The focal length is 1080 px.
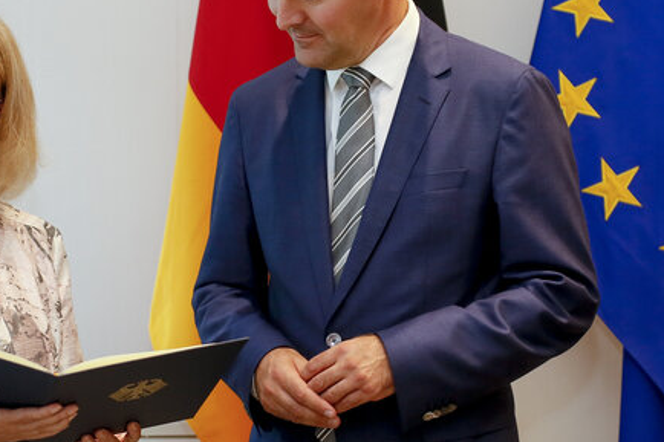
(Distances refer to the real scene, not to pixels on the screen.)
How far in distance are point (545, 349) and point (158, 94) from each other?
1.43m

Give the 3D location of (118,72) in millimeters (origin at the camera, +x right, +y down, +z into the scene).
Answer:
(-557, -388, 2780)

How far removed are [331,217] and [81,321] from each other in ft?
4.03

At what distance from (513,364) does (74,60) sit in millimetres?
1567

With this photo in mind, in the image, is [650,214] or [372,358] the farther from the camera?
[650,214]

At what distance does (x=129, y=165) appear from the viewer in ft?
9.18

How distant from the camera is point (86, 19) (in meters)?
2.76

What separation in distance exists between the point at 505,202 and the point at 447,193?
0.29ft

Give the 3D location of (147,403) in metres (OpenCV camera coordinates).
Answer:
(-0.27, 0.26, 1.55)

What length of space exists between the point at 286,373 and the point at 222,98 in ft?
3.46

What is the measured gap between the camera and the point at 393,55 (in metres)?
1.83

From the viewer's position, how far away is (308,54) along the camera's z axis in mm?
1790

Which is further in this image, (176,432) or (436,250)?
(176,432)

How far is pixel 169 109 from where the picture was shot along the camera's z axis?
110 inches

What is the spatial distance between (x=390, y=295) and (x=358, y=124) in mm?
298

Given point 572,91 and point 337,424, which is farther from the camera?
point 572,91

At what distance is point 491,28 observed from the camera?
2901 millimetres

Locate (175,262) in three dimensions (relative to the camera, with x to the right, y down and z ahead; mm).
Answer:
(-366, 97, 2496)

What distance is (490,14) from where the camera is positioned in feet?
9.50

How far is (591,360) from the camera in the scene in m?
2.94

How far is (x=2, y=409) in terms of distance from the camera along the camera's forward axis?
140 centimetres
